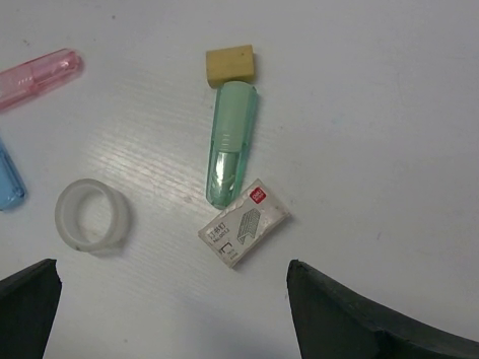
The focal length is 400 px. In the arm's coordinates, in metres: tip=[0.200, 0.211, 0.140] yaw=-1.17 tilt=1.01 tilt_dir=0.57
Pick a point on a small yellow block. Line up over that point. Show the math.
Small yellow block: pixel (229, 64)
Spot straight below the gripper: (227, 268)
Error right in the image ≈ 0.005 m
Error up in the image ≈ 0.138 m
Image right, in the arm's axes = (cos(yaw), sin(yaw)) = (cos(-1.17), sin(-1.17)) = (0.390, -0.921)
Image up, in the arm's axes = (-sin(yaw), cos(yaw)) = (0.921, 0.390)
Move = error right × image right + error up × image up = 0.005 × (0.390, -0.921) + 0.138 × (0.921, 0.390) = (0.129, 0.049) m
New position = tip + move = (0.200, 0.211) + (0.129, 0.049) = (0.329, 0.260) m
Length of the move = √(0.129² + 0.049²) = 0.138 m
Lined up before moving (within 0.02 m)? 0.138 ≥ 0.02, so no
